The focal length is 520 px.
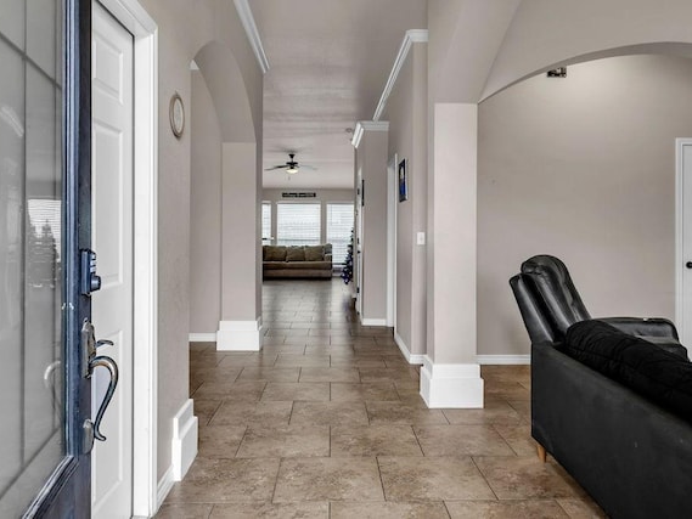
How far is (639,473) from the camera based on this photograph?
151cm

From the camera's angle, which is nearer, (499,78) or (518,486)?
(518,486)

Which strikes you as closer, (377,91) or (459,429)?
(459,429)

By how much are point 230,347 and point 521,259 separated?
279 cm

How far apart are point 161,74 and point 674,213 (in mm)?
4357

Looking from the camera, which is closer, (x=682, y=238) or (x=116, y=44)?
(x=116, y=44)

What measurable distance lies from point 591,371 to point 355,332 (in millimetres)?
4226

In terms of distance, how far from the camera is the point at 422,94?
13.9ft

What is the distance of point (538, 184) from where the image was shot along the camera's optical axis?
4.48m

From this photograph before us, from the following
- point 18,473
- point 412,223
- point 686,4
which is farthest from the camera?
point 412,223

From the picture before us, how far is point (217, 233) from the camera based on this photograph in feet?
16.6

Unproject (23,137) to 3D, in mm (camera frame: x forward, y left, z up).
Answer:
(732, 451, 170)

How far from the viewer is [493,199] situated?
4.47 meters

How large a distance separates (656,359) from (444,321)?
182 centimetres

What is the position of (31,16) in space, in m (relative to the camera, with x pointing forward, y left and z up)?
(0.75, 0.45, 0.35)

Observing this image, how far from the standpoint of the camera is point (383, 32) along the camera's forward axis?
4118 millimetres

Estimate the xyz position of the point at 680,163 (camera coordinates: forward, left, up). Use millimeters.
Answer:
(4485, -2906, 835)

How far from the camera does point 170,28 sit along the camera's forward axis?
85.5 inches

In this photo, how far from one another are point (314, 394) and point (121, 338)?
1.92m

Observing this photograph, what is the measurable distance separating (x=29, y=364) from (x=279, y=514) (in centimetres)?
153

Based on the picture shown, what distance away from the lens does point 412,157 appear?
4397 mm

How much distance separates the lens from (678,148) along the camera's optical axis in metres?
4.48

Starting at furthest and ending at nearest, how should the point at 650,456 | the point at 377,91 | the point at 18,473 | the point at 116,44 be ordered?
the point at 377,91, the point at 116,44, the point at 650,456, the point at 18,473
